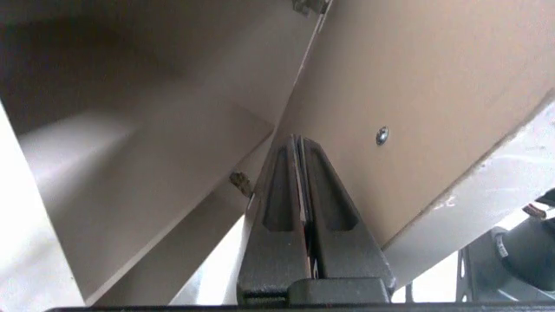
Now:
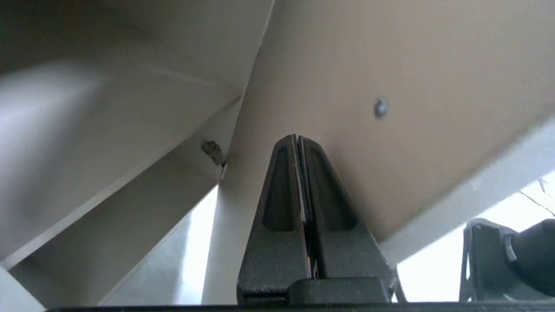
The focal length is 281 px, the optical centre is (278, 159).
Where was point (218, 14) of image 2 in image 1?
[249, 51]
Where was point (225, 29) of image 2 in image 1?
[254, 65]
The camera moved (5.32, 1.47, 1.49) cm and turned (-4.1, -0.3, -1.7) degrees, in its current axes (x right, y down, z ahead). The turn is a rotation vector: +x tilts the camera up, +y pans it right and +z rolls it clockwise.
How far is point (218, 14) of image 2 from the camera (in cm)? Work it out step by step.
Same point in image 1: (249, 51)
Lens distortion: small
Without the rotation = (249, 51) rotated by (4.1, 0.3, 1.7) degrees = (253, 26)
Disparity in x = 253 - 218 = 35 px
Pixels from centre = 253 - 278 = -25 px
Depth = (focal length * move right - pixels from centre * move ahead) / disparity = (281 * 5.32 - (-25) * 1.49) / 35 = (1494.92 - (-37.25)) / 35 = 1532.17 / 35 = 43.8 cm
